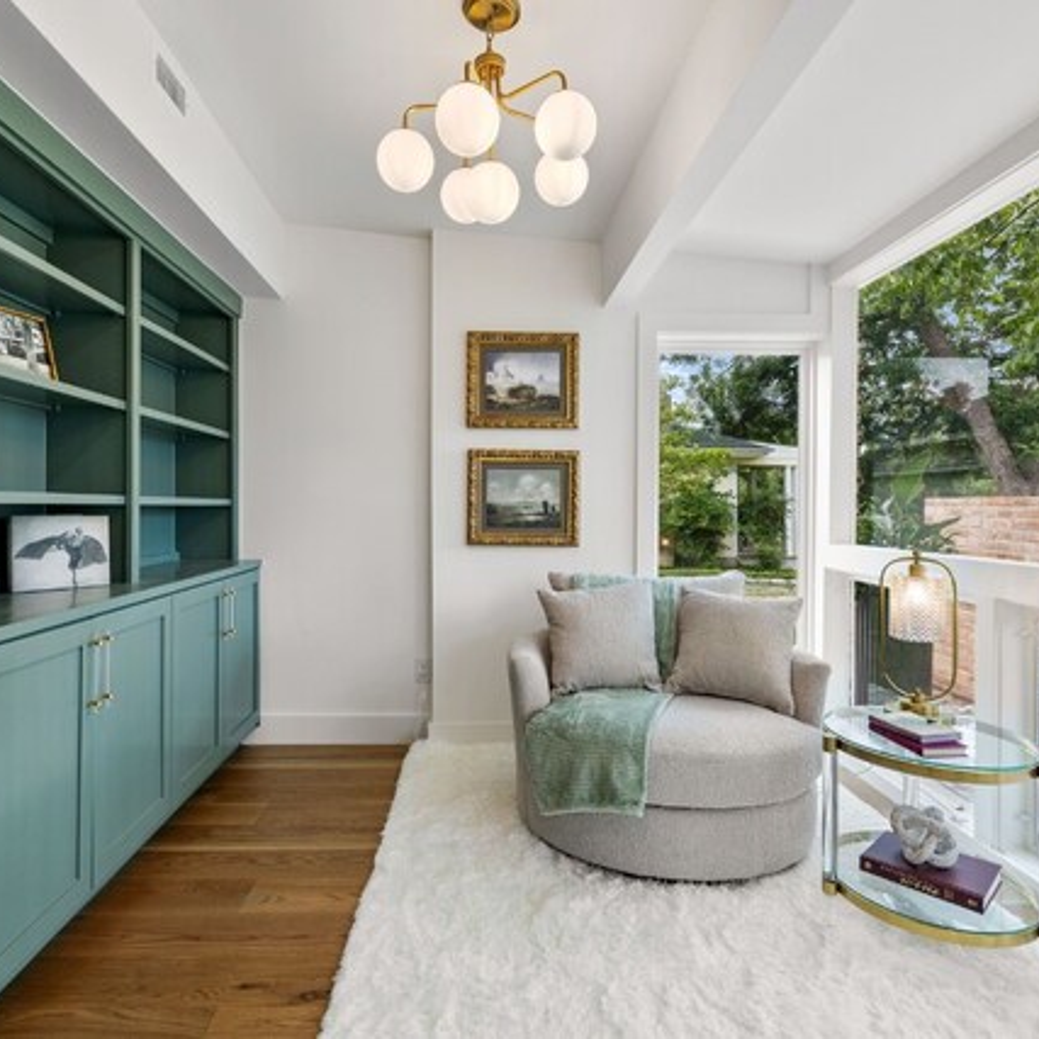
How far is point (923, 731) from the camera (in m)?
1.869
